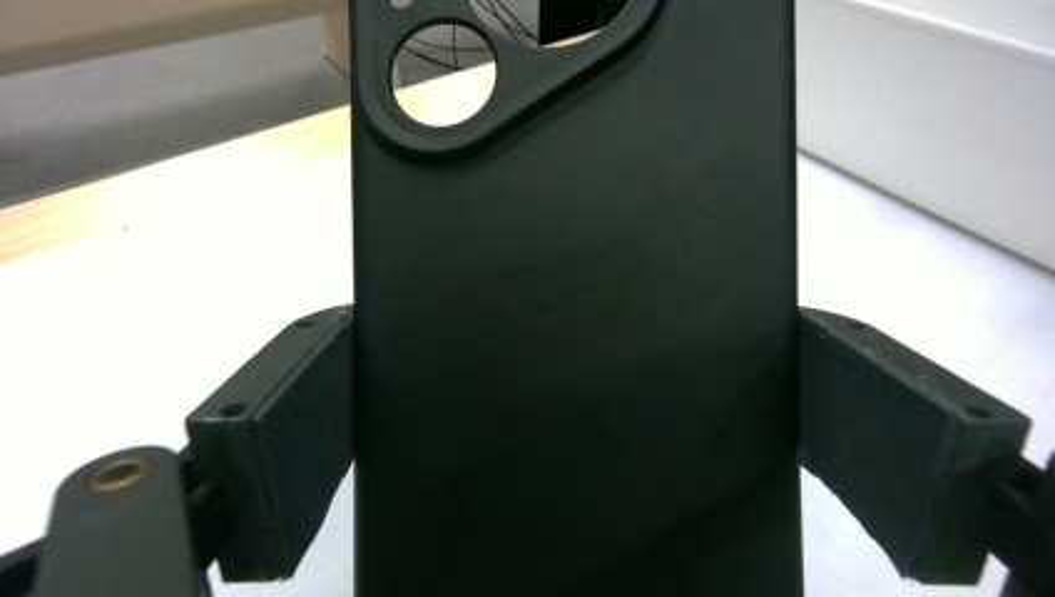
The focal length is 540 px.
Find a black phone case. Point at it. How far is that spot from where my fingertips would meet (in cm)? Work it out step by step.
Where the fingertips would meet: pixel (573, 334), depth: about 11.4 cm
Black phone case: pixel (576, 394), depth: about 8.7 cm
Ahead = object depth - fingertip depth = 8.7 - 11.4 = -2.7 cm
Right of the fingertips: about -0.2 cm
Down from the fingertips: about 0.8 cm
Straight-line distance = sqrt(ahead^2 + right^2 + down^2) = sqrt((-2.7)^2 + (-0.2)^2 + 0.8^2) = 2.8 cm
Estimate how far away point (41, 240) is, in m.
0.289
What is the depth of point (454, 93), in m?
0.451
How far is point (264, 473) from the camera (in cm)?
6.5
